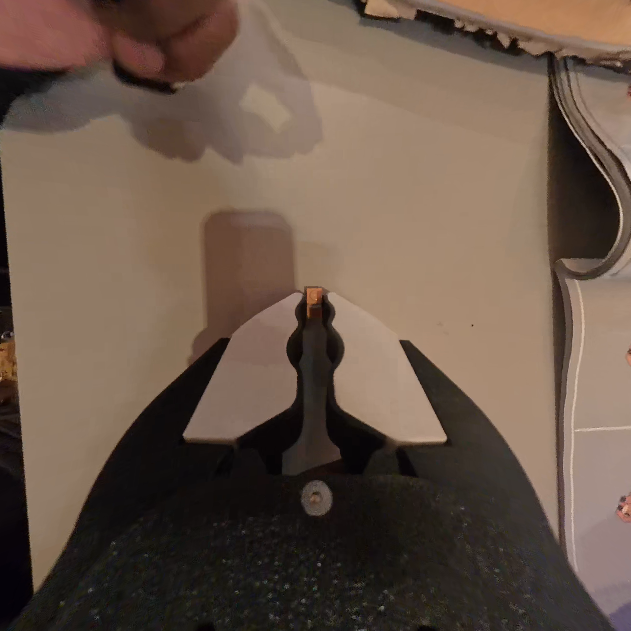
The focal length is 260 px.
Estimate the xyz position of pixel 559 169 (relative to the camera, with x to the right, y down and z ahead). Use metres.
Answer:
(0.148, -0.088, 0.160)

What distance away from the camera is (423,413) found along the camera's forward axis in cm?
7.0

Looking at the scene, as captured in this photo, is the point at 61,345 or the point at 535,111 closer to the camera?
the point at 61,345

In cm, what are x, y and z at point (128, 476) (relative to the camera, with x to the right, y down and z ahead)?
(-4.0, 3.4, 5.6)

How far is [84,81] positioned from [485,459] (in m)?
0.236

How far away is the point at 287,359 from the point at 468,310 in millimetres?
122

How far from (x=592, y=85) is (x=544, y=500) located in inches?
9.65

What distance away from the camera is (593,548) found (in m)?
0.158

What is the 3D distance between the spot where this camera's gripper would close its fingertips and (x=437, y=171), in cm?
10.4

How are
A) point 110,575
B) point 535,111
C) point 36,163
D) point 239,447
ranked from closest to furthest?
point 110,575, point 239,447, point 36,163, point 535,111

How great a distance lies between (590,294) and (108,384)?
0.272 meters

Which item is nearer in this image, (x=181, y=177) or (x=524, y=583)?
(x=524, y=583)

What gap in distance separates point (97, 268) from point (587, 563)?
12.83 inches

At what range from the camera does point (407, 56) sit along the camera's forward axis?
15.3 centimetres

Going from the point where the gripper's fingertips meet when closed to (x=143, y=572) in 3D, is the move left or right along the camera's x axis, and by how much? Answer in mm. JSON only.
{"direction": "left", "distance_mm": 26}

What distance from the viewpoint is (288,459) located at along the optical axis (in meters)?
0.147

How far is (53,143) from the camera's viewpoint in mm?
137

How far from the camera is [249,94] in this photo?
0.479 feet

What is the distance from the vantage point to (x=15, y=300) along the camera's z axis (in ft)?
0.444

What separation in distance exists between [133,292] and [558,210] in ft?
0.819

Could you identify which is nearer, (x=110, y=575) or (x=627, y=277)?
(x=110, y=575)

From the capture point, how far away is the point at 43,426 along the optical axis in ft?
0.447

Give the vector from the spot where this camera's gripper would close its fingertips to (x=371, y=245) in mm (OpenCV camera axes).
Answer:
(32, -30, 8)

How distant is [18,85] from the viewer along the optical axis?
12.9 cm

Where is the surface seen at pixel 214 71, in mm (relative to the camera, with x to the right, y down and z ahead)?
(-55, -133, 144)

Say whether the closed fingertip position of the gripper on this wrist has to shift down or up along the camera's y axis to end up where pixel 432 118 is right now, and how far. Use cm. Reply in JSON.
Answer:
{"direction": "up", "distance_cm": 10.5}

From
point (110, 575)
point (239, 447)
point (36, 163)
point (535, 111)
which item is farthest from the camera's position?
point (535, 111)
